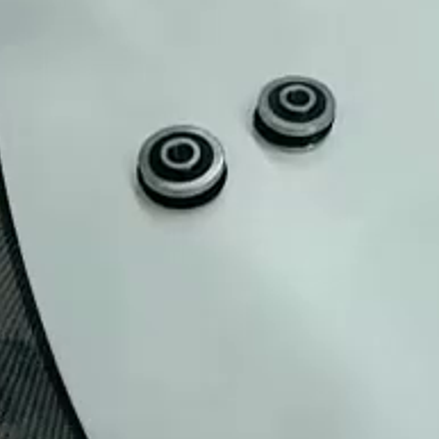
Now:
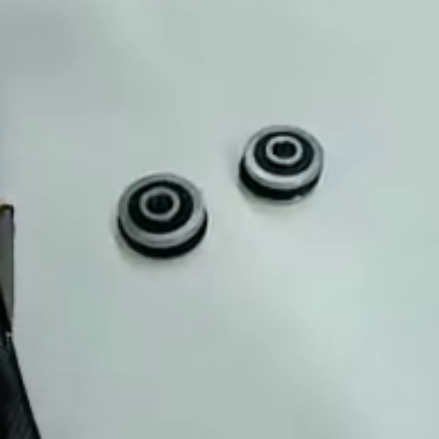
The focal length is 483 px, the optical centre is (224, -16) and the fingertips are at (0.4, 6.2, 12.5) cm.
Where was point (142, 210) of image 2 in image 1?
[162, 160]
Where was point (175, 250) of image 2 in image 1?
[196, 200]
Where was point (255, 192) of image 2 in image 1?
[271, 140]
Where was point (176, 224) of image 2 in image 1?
[196, 172]
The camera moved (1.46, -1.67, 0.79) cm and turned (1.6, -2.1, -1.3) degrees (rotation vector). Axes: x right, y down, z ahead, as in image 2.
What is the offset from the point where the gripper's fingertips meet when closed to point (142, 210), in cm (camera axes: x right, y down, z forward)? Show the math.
Match in image 1: (162, 160)
Lens distortion: too large to triangulate
Depth ~ 20.8 cm
Right of the camera ~ -3.9 cm
Down from the camera ~ 10.7 cm
From the fingertips = (right, down, depth) - fingertips = (-3.9, 10.7, 20.8) - (0.4, 6.2, 12.5) = (-4.3, 4.5, 8.3) cm
Between the fingers? no
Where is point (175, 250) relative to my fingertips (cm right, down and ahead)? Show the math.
Match in image 1: (196, 200)
Lens distortion: too large to triangulate
Depth ~ 19.8 cm
Right of the camera ~ -2.2 cm
Down from the camera ~ 12.3 cm
From the fingertips = (right, down, depth) - fingertips = (-2.2, 12.3, 19.8) - (0.4, 6.2, 12.5) = (-2.6, 6.1, 7.3) cm
Between the fingers? no
